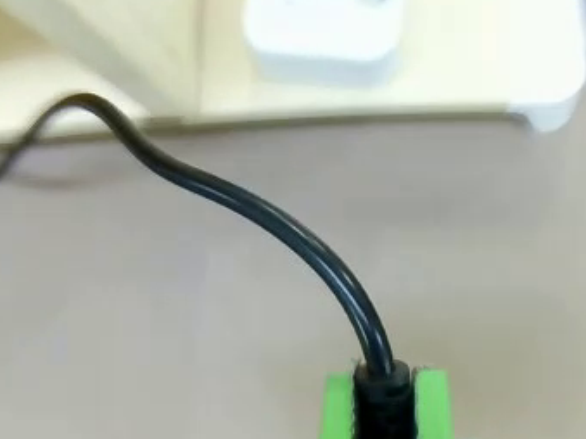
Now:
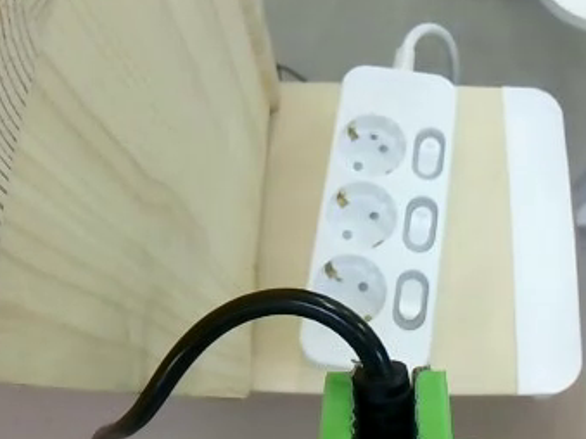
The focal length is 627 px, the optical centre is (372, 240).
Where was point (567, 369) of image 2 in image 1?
[570, 78]
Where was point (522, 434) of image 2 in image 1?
[525, 174]
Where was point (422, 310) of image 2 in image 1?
out of view
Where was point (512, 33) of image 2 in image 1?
out of view
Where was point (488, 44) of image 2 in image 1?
out of view
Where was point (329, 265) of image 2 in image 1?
out of view
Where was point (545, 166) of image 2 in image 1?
out of view
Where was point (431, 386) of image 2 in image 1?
on the gripper
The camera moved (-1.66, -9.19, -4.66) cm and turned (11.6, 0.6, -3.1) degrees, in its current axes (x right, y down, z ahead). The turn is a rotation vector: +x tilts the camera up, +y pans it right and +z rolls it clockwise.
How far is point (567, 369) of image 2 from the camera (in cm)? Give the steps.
In image 1: (570, 78)
Lens distortion: too large to triangulate
Depth ≈ 35.9 cm
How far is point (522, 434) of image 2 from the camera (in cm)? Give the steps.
In image 1: (525, 174)
Lens distortion: too large to triangulate
Depth ≈ 40.0 cm
